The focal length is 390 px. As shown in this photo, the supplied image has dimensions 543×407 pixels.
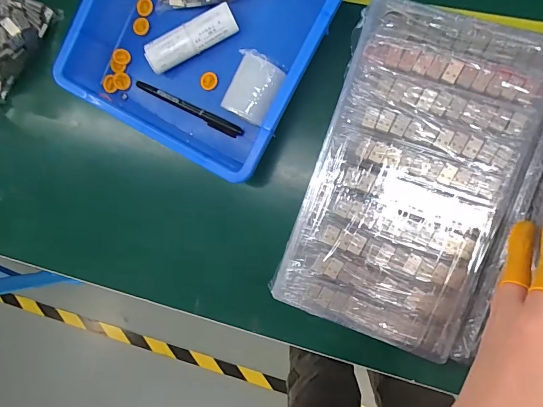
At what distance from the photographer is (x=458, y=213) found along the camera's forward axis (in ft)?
1.102

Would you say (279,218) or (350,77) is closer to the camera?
(350,77)

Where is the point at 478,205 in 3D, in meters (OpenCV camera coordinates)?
(0.178, 0.002, 0.332)

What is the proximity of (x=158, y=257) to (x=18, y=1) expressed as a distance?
0.341 m

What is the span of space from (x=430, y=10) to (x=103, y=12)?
333 millimetres

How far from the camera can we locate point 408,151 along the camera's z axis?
341 millimetres

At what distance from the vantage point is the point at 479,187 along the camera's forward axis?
1.090 ft

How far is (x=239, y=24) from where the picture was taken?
1.417 feet

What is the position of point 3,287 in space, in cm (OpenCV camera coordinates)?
(-79.0, 24.7, 113.8)

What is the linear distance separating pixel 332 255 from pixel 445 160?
130 mm

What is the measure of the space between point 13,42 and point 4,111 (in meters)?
0.094

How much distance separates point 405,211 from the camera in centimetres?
34.5

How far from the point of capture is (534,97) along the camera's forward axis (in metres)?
0.323

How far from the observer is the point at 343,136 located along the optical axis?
0.349 meters

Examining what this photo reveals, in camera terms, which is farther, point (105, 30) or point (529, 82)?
point (105, 30)

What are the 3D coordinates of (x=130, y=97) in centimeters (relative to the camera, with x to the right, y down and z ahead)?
(-16.9, -12.8, 46.4)

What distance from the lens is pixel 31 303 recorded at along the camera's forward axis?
137.6 centimetres

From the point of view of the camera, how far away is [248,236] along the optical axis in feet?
1.584

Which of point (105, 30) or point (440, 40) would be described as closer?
point (440, 40)

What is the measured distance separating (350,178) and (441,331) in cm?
15.7

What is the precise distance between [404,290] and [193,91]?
0.312 metres
